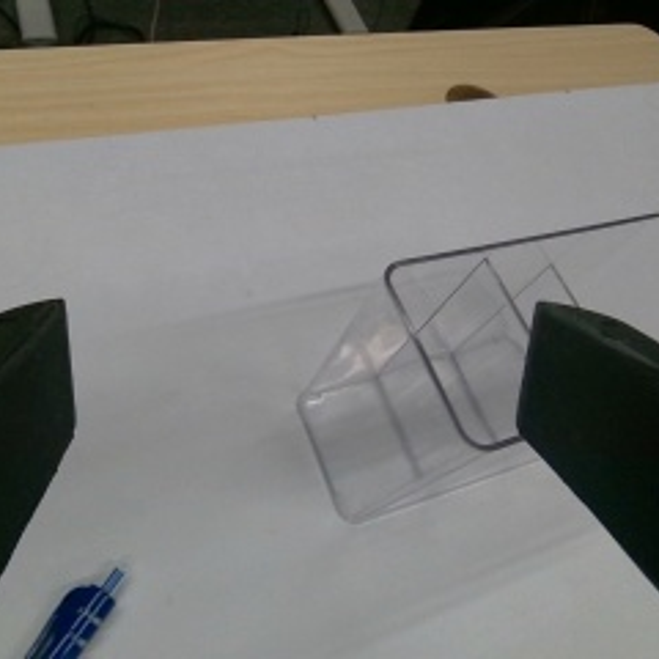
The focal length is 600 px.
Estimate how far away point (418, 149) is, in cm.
35.9
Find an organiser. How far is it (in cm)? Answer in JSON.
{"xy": [410, 396], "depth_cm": 17.5}
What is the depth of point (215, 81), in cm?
38.4
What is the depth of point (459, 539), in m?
0.25
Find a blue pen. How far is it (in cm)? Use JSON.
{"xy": [81, 610], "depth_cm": 20.1}
